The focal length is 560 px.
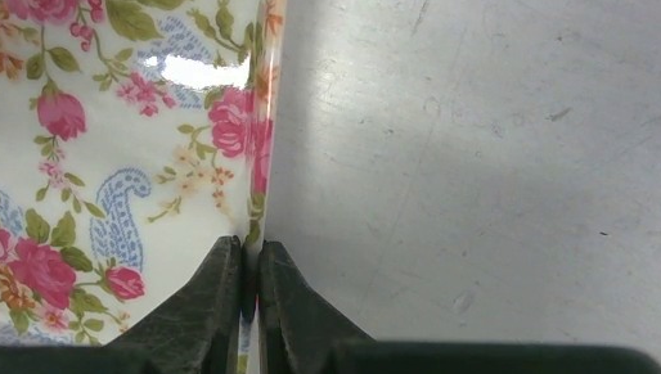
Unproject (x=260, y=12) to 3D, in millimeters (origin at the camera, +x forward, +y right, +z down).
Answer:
(128, -16, -41)

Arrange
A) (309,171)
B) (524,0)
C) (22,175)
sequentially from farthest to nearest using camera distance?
(22,175), (309,171), (524,0)

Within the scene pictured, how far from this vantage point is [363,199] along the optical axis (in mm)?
140

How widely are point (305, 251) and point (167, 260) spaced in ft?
0.142

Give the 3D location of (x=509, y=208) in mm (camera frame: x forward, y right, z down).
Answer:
(133, 40, 5)

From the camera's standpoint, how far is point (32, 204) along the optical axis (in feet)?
0.541

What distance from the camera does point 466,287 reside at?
143 mm

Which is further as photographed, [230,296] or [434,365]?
[230,296]

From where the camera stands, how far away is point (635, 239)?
13.0cm

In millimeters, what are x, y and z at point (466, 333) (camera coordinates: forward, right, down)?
(148, 34, 37)

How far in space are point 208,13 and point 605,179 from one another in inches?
3.78

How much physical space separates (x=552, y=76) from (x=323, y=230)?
63mm

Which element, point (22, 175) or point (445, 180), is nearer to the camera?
point (445, 180)

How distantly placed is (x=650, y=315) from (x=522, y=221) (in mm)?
36

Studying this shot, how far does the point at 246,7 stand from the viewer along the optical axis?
0.423ft

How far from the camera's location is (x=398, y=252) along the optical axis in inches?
5.65

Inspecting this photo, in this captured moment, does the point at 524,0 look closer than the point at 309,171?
Yes

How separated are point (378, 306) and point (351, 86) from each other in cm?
5.9

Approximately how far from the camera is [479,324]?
146mm

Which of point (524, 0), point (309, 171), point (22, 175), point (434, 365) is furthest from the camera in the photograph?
point (22, 175)

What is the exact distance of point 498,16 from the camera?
11.9 centimetres

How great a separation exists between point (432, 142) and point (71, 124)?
0.325 feet

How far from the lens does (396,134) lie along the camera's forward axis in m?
0.132
